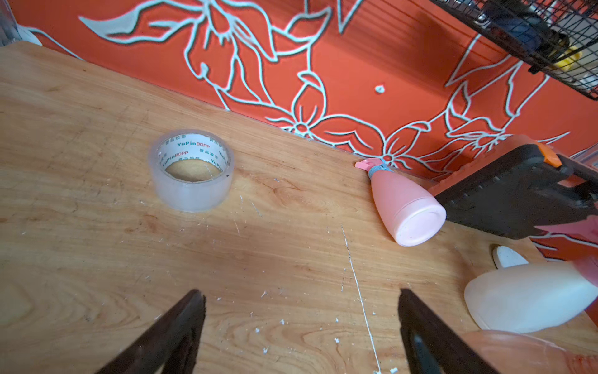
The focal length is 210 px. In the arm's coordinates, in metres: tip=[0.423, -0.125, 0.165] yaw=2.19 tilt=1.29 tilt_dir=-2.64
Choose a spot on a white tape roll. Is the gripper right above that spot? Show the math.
White tape roll: at (183, 144)
Where the gripper would land: (243, 355)
Error right in the image ≈ -0.124 m
Error up in the image ≈ 0.199 m
Image right, in the arm's axes = (cos(yaw), sin(yaw)) = (cos(2.19), sin(2.19)) = (-0.580, 0.814)
Image up, in the arm's axes = (-sin(yaw), cos(yaw)) = (-0.814, -0.580)
Move = error right * image right + error up * image up = -0.124 * (-0.580, 0.814) + 0.199 * (-0.814, -0.580) = (-0.090, -0.216) m
Target = tip + move = (0.423, -0.125) + (-0.090, -0.216) = (0.333, -0.341) m
Length of the move = sqrt((-0.090)^2 + (-0.216)^2) = 0.234 m
Lined up (within 0.02 m)? 0.234 >= 0.02, so no
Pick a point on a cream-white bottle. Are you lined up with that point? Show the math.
Cream-white bottle: at (522, 299)
Where the gripper would land: (243, 355)
Error right in the image ≈ 0.333 m
Error up in the image ≈ 0.059 m
Image right, in the arm's axes = (cos(yaw), sin(yaw)) = (cos(2.19), sin(2.19)) = (-0.580, 0.814)
Image up, in the arm's axes = (-sin(yaw), cos(yaw)) = (-0.814, -0.580)
Move = error right * image right + error up * image up = 0.333 * (-0.580, 0.814) + 0.059 * (-0.814, -0.580) = (-0.241, 0.237) m
Target = tip + move = (0.423, -0.125) + (-0.241, 0.237) = (0.182, 0.112) m
Length of the move = sqrt((-0.241)^2 + 0.237^2) = 0.338 m
Lined up (within 0.02 m)? 0.338 >= 0.02, so no
